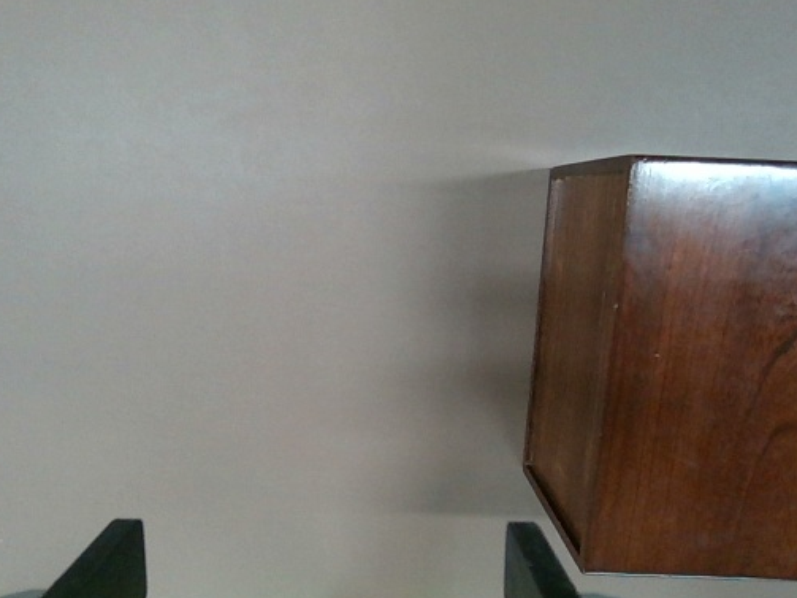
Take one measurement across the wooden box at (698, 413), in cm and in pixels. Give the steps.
True size ≈ 33.7 cm
Endpoints: (692, 573), (709, 161)
Size in pixels = √((709 - 692)² + (573 - 161)²) = 412 px
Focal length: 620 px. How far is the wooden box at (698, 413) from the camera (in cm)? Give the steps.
Depth = focal length × true size / size in pixels = 620 × 33.7 / 412 = 50.7 cm
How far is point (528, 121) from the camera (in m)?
0.649
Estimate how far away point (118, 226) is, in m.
0.675
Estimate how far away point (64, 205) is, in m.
0.671
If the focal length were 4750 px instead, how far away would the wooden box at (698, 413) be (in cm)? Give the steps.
Depth = focal length × true size / size in pixels = 4750 × 33.7 / 412 = 388.5 cm
